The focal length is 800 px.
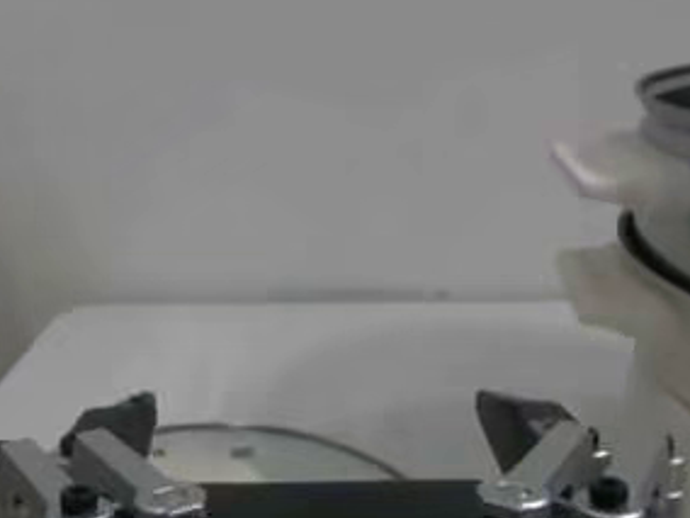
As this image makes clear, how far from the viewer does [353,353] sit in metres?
0.613

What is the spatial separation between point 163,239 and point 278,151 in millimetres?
131

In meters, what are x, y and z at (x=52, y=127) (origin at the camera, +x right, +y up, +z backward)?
(-0.256, 0.114, -0.672)

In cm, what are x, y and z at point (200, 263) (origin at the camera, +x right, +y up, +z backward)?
(-13.1, -0.4, -71.0)

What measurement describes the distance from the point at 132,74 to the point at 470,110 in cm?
28.3

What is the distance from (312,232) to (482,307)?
0.517 feet

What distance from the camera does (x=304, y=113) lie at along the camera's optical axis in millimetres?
663

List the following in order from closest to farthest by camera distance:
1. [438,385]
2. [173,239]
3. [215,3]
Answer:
[438,385], [215,3], [173,239]

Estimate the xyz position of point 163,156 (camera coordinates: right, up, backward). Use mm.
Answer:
(-158, 88, -679)

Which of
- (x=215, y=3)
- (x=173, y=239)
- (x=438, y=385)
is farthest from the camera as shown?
(x=173, y=239)

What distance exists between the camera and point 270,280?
713 millimetres

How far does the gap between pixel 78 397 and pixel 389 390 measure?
0.714 ft

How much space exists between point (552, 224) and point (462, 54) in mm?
164

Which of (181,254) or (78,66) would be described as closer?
(78,66)

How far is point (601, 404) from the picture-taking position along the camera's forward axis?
544 millimetres

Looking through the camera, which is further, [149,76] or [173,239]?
[173,239]

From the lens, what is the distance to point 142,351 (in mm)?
619

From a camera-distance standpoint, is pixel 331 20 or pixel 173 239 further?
pixel 173 239

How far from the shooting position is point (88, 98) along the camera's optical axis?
66.3 centimetres

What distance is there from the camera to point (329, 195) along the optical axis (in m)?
0.686

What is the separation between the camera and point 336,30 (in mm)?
640

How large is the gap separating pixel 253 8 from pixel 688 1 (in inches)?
13.33

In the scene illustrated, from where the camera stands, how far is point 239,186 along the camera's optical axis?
2.250 ft
